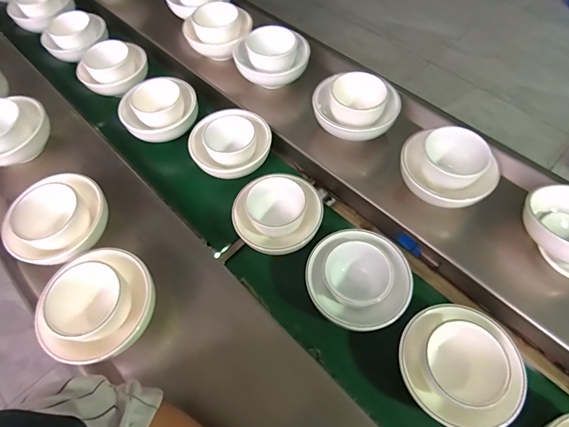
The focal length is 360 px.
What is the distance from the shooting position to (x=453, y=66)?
1.908 m

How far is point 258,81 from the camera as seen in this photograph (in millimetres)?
573

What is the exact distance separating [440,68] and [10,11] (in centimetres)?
182.9

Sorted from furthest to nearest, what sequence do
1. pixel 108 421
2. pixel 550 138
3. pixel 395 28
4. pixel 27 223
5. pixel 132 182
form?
pixel 395 28 > pixel 550 138 > pixel 132 182 > pixel 27 223 > pixel 108 421

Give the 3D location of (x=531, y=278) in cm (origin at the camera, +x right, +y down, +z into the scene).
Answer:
(31.7, 8.4, 46.6)

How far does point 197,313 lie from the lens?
45.9 cm

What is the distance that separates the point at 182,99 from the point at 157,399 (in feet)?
1.419

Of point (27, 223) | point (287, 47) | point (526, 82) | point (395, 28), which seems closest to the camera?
point (27, 223)

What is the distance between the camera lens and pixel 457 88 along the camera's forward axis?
71.19 inches

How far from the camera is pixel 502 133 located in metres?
1.571

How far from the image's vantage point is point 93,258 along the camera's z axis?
38.0cm

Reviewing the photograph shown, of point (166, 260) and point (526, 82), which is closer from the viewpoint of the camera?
point (166, 260)

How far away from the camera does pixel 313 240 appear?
1.486ft

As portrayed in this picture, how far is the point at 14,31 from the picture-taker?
77.7 centimetres

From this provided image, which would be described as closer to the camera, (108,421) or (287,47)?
(108,421)

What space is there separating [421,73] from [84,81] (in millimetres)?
1701

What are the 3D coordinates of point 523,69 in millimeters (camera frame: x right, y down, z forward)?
(1228, -742, 1870)

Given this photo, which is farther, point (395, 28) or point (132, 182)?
point (395, 28)

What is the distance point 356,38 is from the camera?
203.4cm

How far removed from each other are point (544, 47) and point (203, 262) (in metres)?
2.275

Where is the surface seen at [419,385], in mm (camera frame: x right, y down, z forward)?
(143, 182, 386)

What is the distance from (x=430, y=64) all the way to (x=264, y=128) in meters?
1.737

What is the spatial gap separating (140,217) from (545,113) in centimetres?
193.7
